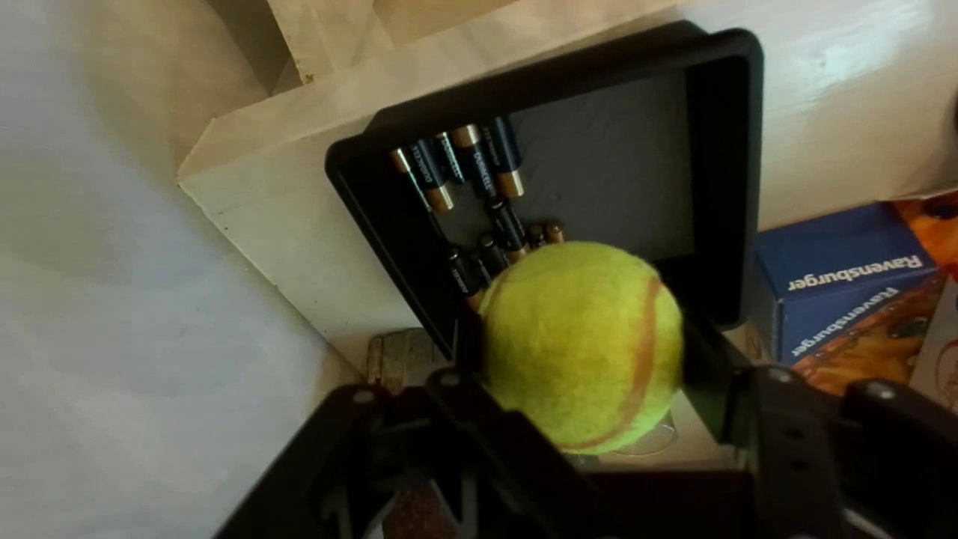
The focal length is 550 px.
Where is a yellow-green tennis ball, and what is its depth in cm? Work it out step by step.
Pixel: (580, 313)
Opposite edges: (576, 242), (588, 454)
Apparent size = √((588 − 576)² + (454 − 242)²) = 212 px
Actual size ≈ 6.0 cm
Distance = focal length × actual size / apparent size = 550 × 6.0 / 212 = 15.6 cm
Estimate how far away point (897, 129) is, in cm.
26.2
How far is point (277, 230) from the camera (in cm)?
31.3
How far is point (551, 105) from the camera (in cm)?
23.7
